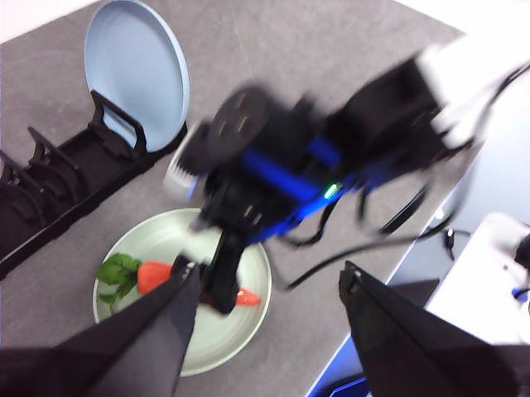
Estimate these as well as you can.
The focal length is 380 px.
> Sideways move to line up with the carrot at (154,275), please. Measure in mm.
left by 133 mm
> Project the fingertip-to-carrot at (154,275) vector onto the approach axis: how long is it, in mm?
approx. 258 mm
